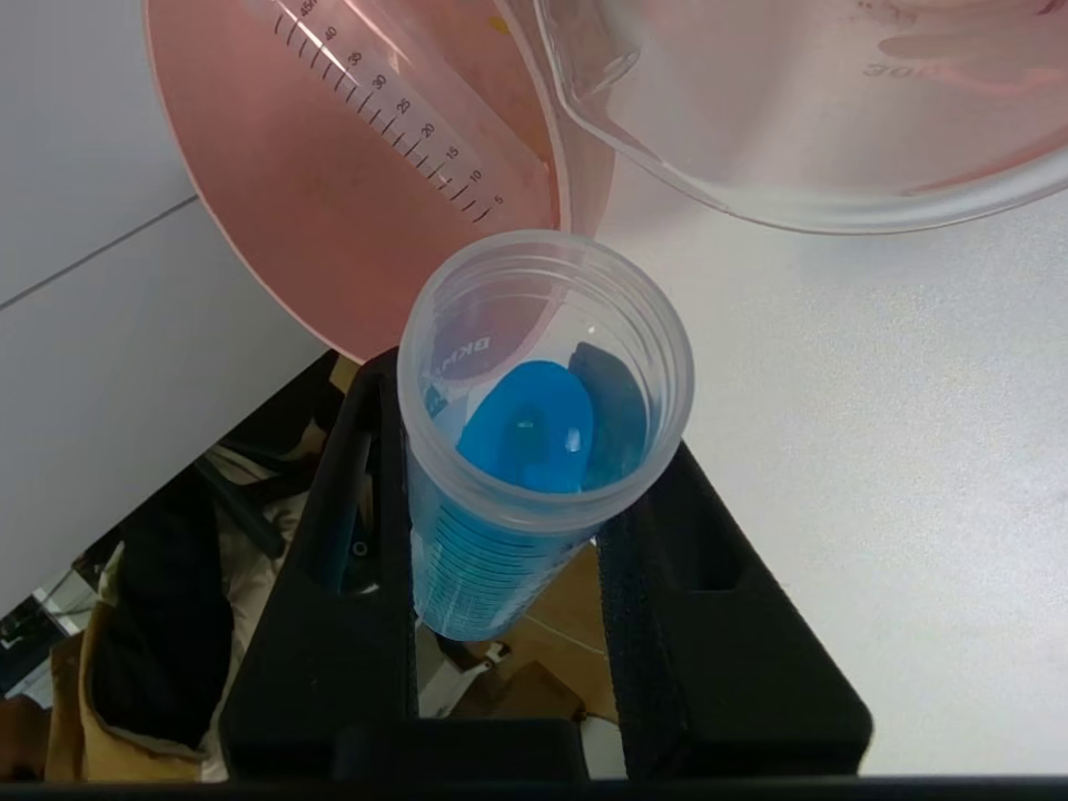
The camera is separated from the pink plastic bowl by 10.5 inches.
